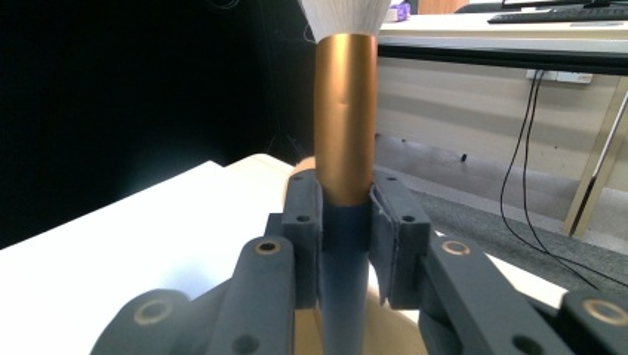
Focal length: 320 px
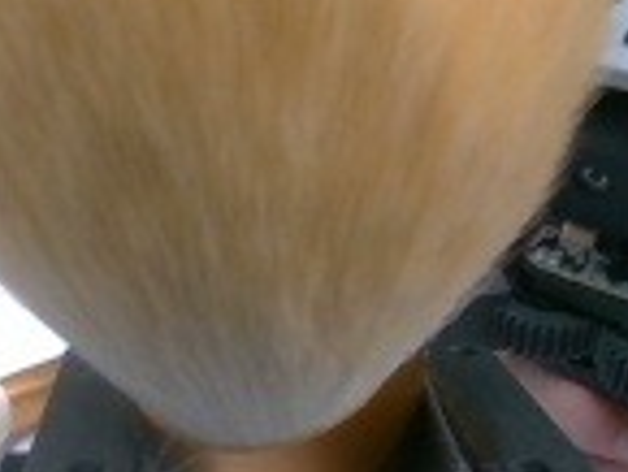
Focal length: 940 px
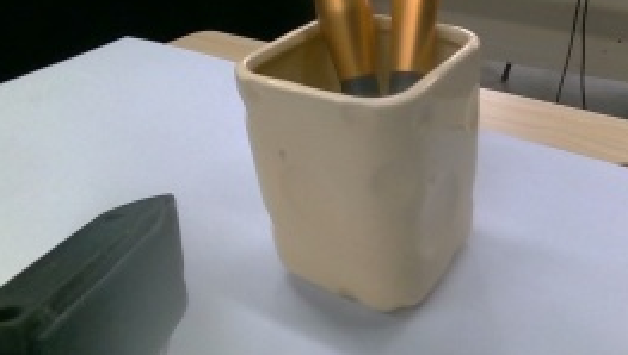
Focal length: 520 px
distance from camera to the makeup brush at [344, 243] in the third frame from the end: 8.8 centimeters
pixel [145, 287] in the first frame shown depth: 32.5 centimeters
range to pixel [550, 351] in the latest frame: 20.2 centimeters
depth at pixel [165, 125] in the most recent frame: 41.9 centimeters
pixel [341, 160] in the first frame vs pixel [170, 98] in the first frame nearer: pixel [341, 160] in the first frame
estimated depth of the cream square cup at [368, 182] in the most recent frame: 18.5 centimeters
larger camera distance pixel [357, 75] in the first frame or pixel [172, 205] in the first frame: pixel [172, 205] in the first frame
